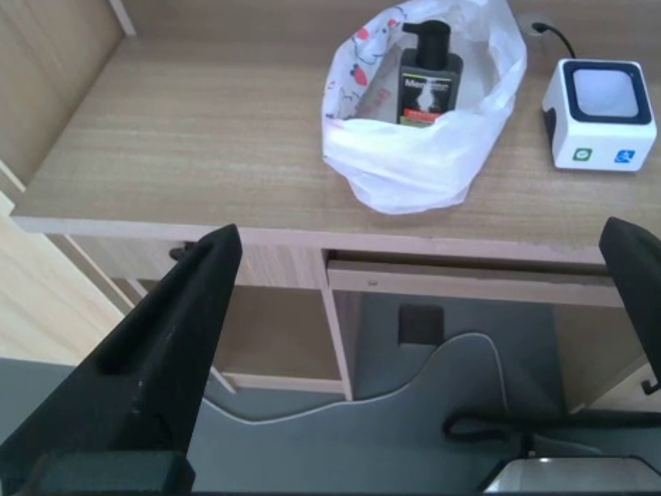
Prompt: Work out how far the bag located at (410, 99) is from the camera's viewpoint. Use a full sentence.
Response: The camera sees the bag located at (410, 99) at a depth of 19 in.

Prompt: The surface at (355, 122) nearer to the lens than the surface at (89, 137)?
Response: Yep.

Prompt: Which is the closer of the two, the surface at (215, 245) or the surface at (288, 467)? Use a full sentence.
Response: Of the surface at (215, 245) and the surface at (288, 467), the one in front from the camera's view is the surface at (215, 245).

Prompt: How far off is the surface at (99, 92) from whoever took this picture? Use a full sentence.
Response: Seen from the camera, the surface at (99, 92) lies at a depth of 24 in.

Prompt: Tell me the distance from the camera to the surface at (192, 294). Use a full sentence.
Response: The range from the camera to the surface at (192, 294) is 4 in.

Prompt: please estimate depth for the surface at (36, 389)
Use a full sentence.
Response: The camera sees the surface at (36, 389) at a depth of 46 in.

Prompt: Distance between the surface at (215, 245) and the bag located at (410, 99) please
Use a full sentence.
Response: The segment joining the surface at (215, 245) and the bag located at (410, 99) has a length of 16 in.

